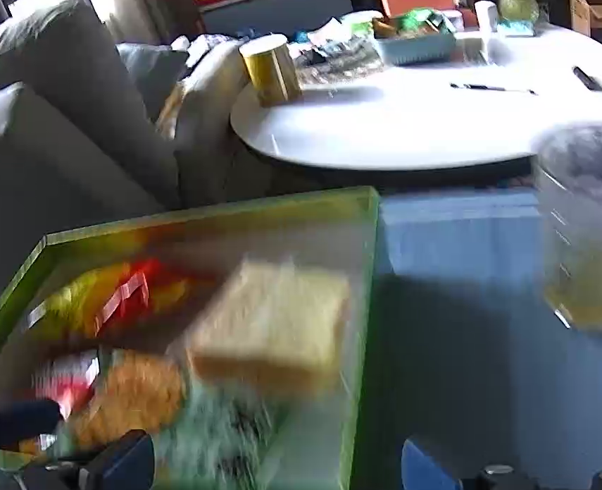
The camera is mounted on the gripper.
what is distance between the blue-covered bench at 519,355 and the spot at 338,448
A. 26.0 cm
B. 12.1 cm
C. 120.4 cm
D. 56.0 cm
B.

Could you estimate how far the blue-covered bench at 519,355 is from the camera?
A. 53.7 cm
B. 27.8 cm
B.

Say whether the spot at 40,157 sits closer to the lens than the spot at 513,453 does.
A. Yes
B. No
B.

